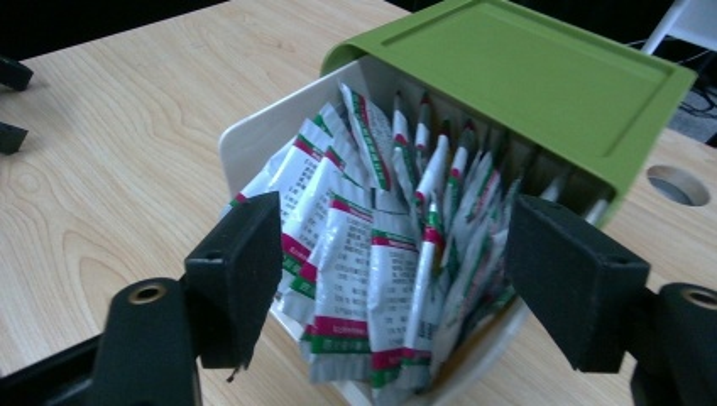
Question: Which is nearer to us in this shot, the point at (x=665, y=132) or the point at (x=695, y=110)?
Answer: The point at (x=665, y=132)

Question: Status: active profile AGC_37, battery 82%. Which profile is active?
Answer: AGC_37

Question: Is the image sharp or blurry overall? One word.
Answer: Blurry

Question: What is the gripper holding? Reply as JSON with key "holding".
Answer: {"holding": null}

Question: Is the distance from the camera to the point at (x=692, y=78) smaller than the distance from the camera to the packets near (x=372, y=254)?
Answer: No

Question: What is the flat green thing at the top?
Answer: It is the green lid of the white box.

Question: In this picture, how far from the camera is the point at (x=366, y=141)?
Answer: 18.6 cm

